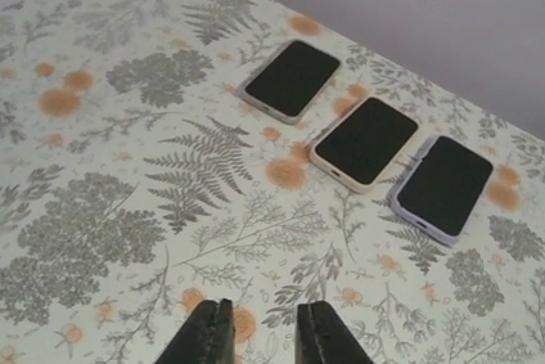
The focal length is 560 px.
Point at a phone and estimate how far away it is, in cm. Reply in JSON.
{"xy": [357, 147], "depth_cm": 60.7}
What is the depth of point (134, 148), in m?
0.540
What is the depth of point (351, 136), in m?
0.616
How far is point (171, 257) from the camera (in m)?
0.462
